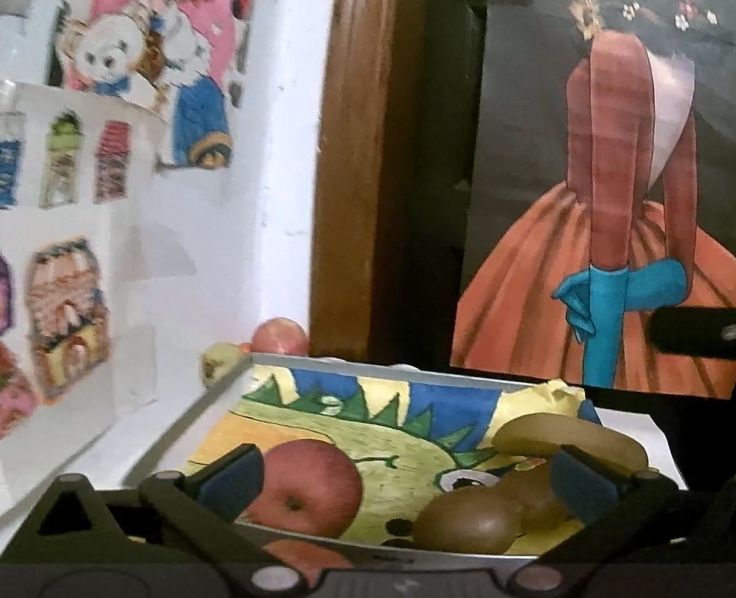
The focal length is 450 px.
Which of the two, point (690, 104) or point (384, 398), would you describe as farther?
point (690, 104)

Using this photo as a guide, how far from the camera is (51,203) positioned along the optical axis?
241 mm

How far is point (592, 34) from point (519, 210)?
346 millimetres

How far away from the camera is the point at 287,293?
0.58 metres

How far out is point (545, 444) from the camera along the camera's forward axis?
0.28 meters

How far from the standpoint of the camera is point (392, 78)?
50.4cm

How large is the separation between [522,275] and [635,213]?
227 millimetres

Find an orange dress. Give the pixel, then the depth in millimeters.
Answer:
[615, 211], 654 millimeters

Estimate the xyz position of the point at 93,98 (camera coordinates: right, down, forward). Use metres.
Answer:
(-0.198, -0.146, 0.253)

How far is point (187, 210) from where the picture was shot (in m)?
0.40

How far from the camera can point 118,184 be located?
304 millimetres

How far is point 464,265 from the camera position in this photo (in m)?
0.73

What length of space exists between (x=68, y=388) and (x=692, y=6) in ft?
3.37

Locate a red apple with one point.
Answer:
(307, 492)

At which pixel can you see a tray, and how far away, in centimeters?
(283, 365), 48.1 centimeters

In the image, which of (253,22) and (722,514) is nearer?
(722,514)

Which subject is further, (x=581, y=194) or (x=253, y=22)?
(x=581, y=194)

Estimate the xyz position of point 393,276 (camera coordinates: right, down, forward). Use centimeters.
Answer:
(3.7, -3.4, 66.7)

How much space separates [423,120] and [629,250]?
408mm

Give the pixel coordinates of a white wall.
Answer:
[283, 132]

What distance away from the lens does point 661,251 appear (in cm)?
64.8
